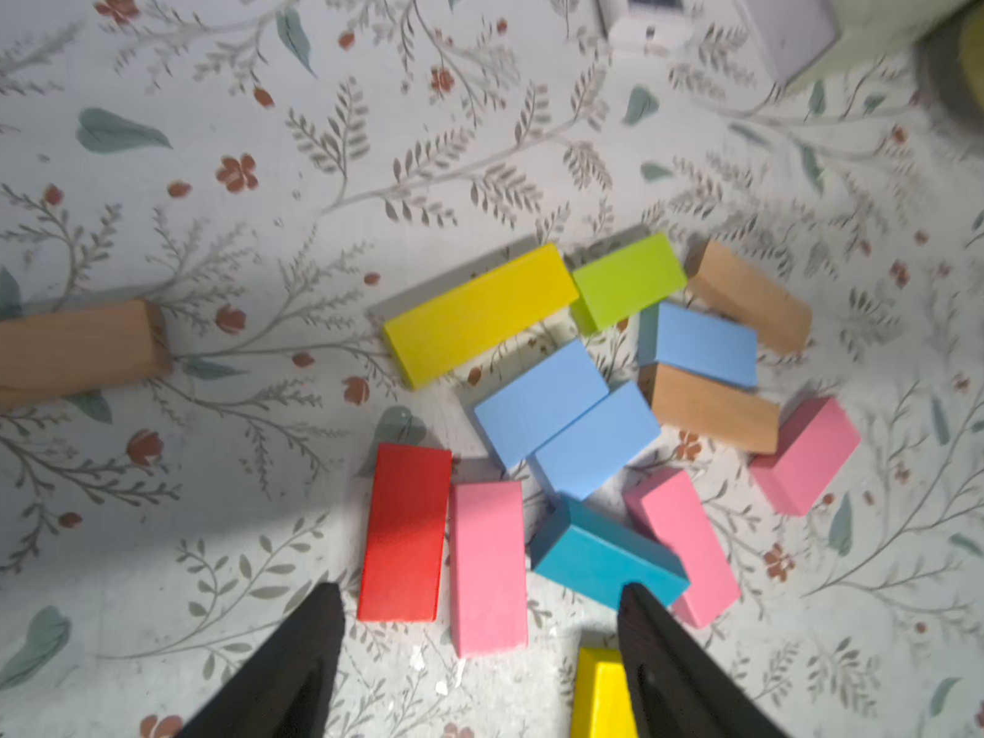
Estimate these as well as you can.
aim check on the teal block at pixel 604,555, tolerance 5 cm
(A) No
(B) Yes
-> A
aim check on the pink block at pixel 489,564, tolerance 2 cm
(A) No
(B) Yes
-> A
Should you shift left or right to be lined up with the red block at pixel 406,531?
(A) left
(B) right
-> A
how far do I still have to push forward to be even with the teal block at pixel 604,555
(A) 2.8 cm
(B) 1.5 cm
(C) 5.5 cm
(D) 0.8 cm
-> C
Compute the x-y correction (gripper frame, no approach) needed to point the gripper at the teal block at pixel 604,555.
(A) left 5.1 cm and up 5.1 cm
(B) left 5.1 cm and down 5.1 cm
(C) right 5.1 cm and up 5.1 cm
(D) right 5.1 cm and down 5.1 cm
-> D
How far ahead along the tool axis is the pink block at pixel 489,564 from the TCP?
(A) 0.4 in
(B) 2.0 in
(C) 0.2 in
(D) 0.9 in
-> B
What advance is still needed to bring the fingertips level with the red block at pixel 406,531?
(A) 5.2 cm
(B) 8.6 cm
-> A
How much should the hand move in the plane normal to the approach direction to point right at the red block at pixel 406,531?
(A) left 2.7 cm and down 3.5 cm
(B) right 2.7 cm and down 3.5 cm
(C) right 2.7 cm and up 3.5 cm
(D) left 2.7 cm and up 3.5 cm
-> A
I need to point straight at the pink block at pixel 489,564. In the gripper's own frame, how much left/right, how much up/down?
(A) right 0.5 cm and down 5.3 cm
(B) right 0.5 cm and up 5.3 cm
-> A
